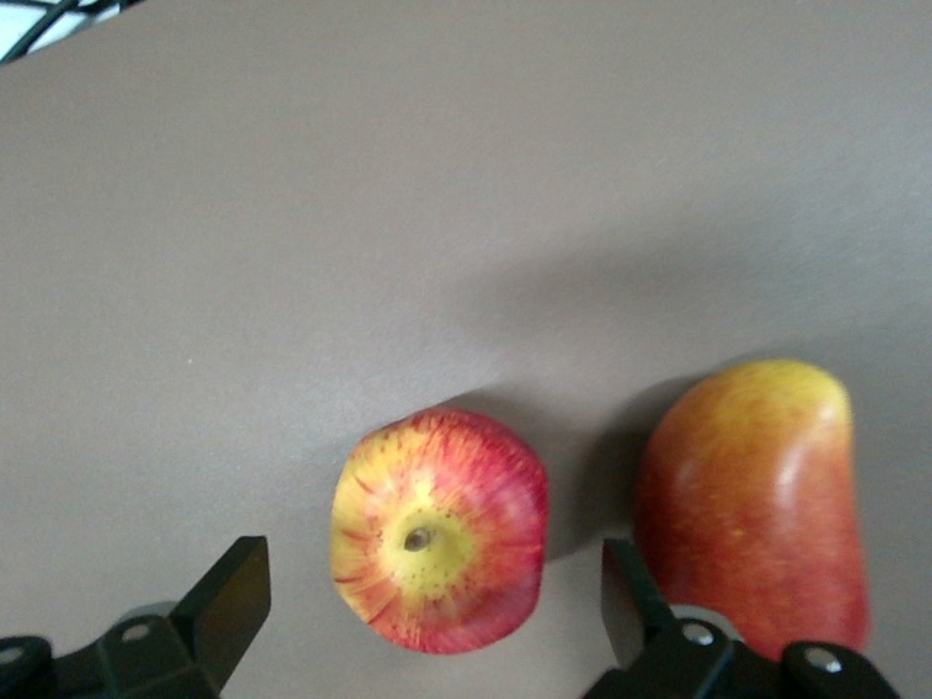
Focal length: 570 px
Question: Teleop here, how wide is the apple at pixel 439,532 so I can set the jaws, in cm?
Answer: 6.0

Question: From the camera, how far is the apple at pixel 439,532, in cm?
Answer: 15.5

